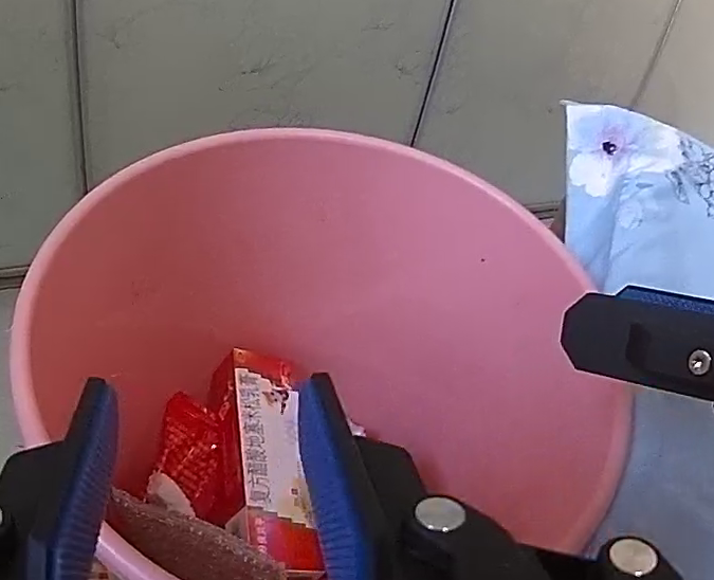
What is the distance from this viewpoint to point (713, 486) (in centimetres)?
22.6

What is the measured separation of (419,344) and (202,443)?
129 millimetres

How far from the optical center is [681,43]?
33.92 inches

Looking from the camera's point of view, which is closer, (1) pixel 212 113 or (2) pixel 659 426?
(2) pixel 659 426

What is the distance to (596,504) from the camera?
194 millimetres

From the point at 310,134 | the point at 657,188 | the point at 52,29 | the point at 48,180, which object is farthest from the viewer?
the point at 48,180

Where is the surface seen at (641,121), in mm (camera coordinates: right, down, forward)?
(183, -99, 373)

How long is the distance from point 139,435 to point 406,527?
0.280 meters

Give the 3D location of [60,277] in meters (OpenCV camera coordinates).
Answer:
(-0.106, -0.003, 0.218)

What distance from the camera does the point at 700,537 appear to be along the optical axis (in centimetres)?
20.9

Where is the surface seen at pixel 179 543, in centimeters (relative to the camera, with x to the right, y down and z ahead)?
(-7.3, 11.2, 26.2)

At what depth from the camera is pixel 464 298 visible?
319 millimetres

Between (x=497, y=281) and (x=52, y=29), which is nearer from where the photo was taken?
(x=497, y=281)

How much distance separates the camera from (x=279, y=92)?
26.23 inches

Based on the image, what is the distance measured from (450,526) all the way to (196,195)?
23.0 centimetres

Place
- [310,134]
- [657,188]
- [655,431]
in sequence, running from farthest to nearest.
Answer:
[657,188], [310,134], [655,431]

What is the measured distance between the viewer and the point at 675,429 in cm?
23.6

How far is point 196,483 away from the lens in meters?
0.327

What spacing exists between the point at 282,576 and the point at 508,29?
0.670 meters

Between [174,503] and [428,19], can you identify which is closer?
[174,503]

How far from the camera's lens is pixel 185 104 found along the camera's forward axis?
2.063ft

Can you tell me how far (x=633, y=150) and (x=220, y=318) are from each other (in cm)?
26.0

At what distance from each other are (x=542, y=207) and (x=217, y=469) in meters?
0.822
